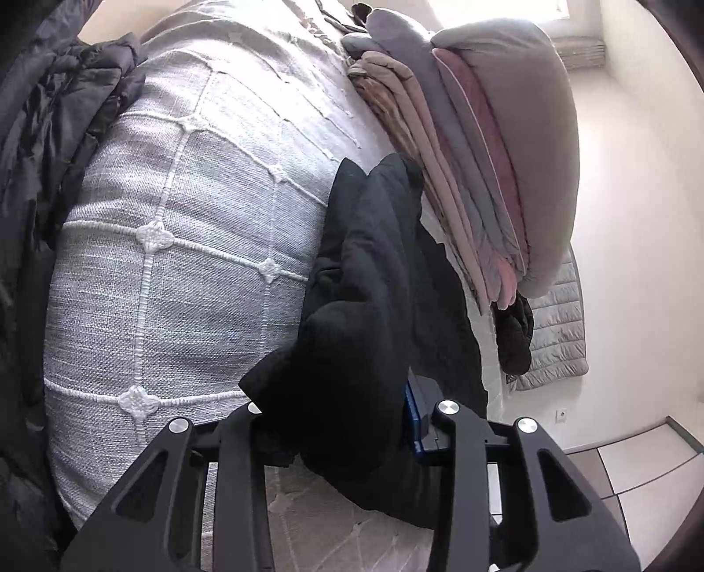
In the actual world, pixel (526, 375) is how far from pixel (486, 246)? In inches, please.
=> 56
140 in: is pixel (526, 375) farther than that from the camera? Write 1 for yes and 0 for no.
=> 0
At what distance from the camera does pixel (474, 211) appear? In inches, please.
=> 25
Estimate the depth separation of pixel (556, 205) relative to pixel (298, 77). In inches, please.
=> 13
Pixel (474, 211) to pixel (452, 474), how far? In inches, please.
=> 28
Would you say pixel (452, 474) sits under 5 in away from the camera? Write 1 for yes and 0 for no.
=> 1
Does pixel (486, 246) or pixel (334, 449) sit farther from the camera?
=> pixel (486, 246)
